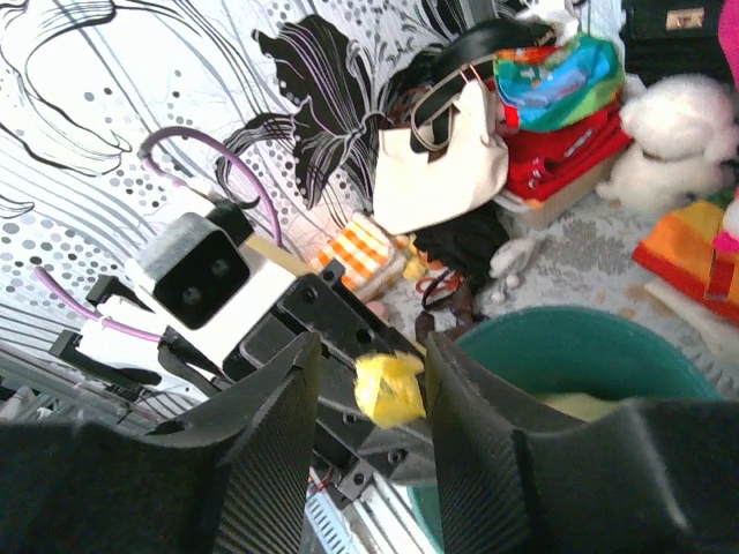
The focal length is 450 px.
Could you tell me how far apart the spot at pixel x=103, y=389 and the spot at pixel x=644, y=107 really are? The segment joining the spot at pixel x=103, y=389 and the spot at pixel x=644, y=107 has a length of 101.4cm.
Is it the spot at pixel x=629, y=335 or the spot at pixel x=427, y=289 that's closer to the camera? Of the spot at pixel x=629, y=335 and the spot at pixel x=427, y=289, the lower depth value goes to the spot at pixel x=629, y=335.
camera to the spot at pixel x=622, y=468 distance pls The distance from the camera to the spot at pixel x=622, y=468 is 3.5cm.
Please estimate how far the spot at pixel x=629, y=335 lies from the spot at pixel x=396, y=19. The segment joining the spot at pixel x=629, y=335 and the spot at pixel x=396, y=19 has a length of 71.3cm.
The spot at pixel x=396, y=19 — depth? In camera coordinates, the spot at pixel x=396, y=19 has a depth of 81.9cm.
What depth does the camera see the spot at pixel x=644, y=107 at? In camera coordinates, the spot at pixel x=644, y=107 has a depth of 61.5cm.
